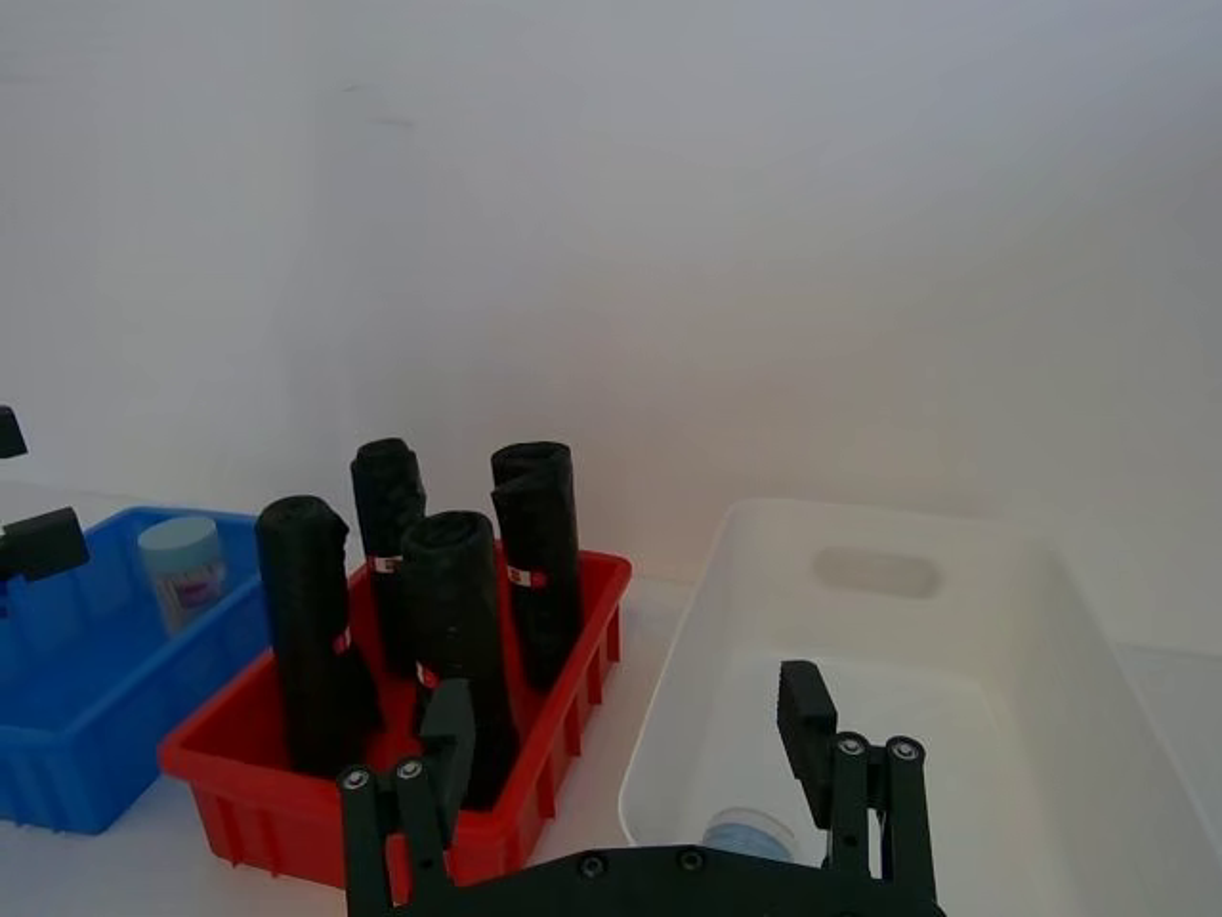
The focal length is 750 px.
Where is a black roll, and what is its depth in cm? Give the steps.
Location: (531, 472)
Edge pixels: (508, 568), (576, 563)
Span in the image = sqrt((576 - 508)^2 + (568 - 563)^2) = 68 px
Physical span: about 4.1 cm
Distance from the camera = focal length * physical span / span in the image = 750 * 4.1 / 68 = 45.2 cm
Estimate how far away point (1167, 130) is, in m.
0.412
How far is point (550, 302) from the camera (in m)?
0.554
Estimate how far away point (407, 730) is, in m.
0.454
